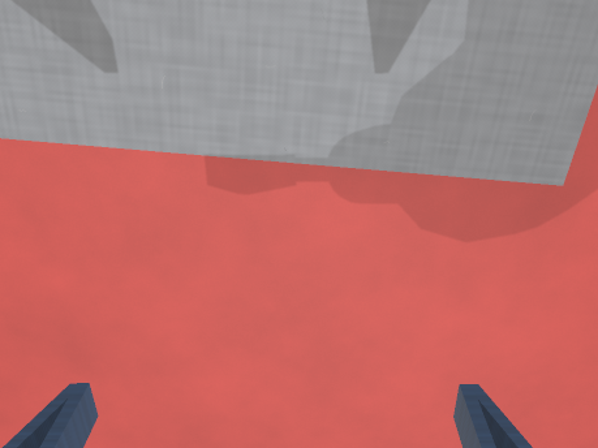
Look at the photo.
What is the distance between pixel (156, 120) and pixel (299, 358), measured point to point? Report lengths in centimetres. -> 15.2 cm or so.
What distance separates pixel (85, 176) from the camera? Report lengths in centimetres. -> That's 24.3 cm.
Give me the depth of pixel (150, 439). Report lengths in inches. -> Somewhere near 12.7 in.
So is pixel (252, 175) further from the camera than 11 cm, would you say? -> Yes.
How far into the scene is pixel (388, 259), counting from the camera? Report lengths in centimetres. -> It's 25.9 cm away.
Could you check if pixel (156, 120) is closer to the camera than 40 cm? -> Yes.
